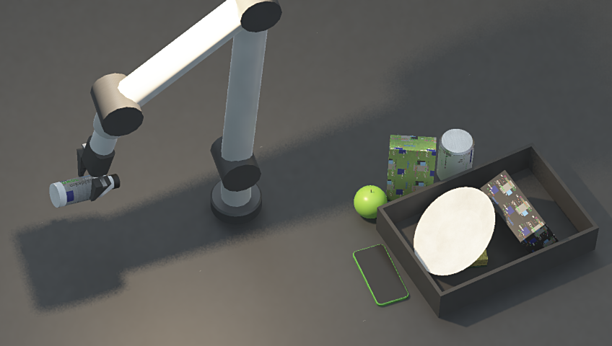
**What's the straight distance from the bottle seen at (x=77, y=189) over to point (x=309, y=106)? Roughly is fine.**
0.6 meters.

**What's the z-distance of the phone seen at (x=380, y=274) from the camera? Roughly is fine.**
4.7 meters.

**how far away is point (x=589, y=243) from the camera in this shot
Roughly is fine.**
4.8 meters.

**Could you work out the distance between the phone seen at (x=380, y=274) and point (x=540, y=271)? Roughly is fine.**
0.3 meters.

